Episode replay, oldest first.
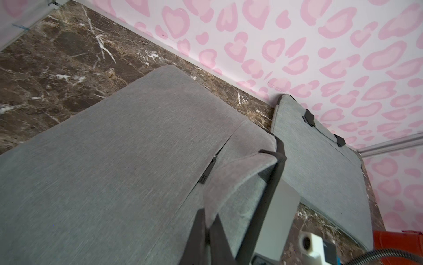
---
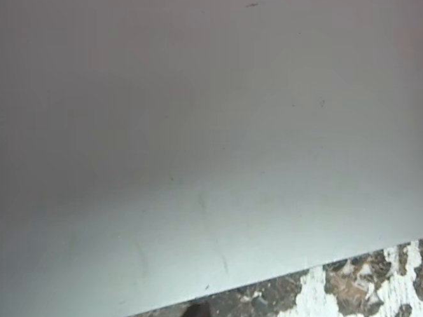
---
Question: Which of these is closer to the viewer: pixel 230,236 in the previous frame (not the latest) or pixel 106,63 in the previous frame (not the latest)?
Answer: Pixel 230,236 in the previous frame (not the latest)

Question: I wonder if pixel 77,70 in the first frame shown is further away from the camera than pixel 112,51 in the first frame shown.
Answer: No

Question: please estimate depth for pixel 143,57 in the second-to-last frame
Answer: About 0.37 meters

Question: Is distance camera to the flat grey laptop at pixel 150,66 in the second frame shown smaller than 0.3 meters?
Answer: Yes

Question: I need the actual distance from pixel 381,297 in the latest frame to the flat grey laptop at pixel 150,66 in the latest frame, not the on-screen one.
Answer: About 0.15 meters

